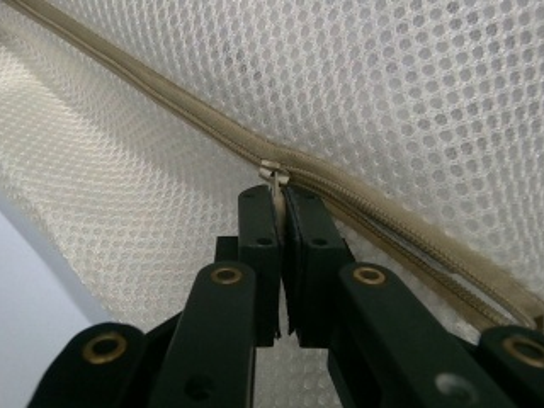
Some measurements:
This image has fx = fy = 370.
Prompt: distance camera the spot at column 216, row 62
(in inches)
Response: 3.9

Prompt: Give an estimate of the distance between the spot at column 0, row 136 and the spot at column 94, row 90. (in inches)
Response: 1.7

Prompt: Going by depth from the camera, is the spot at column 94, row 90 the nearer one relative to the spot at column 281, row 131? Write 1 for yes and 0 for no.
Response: 0

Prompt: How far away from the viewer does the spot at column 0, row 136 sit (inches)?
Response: 5.8

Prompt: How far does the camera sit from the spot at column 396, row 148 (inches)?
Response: 3.4

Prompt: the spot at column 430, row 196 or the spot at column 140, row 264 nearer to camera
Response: spot at column 430, row 196

